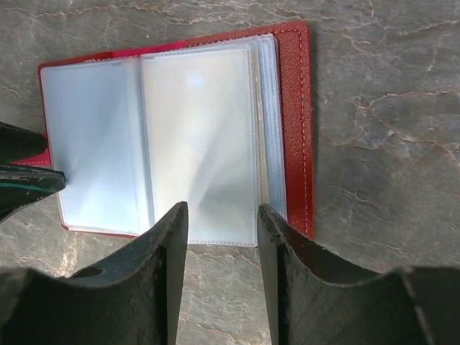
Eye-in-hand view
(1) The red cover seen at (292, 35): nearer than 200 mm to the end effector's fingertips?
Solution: Yes
